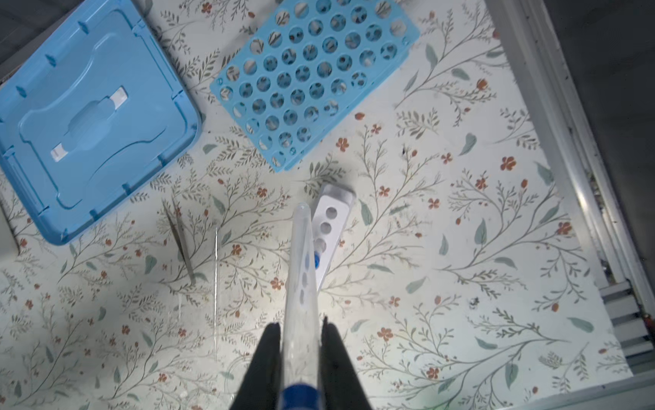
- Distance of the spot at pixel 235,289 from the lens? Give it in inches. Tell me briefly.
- The spot at pixel 235,289 sits 15.0 inches from the camera.
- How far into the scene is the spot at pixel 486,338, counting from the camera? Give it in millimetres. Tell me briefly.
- The estimated depth of the spot at pixel 486,338 from the camera is 363 millimetres.
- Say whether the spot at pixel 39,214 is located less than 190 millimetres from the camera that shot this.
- No.
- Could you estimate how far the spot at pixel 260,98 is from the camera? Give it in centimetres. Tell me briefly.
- Seen from the camera, the spot at pixel 260,98 lies at a depth of 28.5 centimetres.
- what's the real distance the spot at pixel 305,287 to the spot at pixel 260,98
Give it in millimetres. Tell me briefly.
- Between the spot at pixel 305,287 and the spot at pixel 260,98, the distance is 237 millimetres.
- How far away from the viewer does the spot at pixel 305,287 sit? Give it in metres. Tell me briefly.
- Looking through the camera, the spot at pixel 305,287 is about 0.113 metres away.
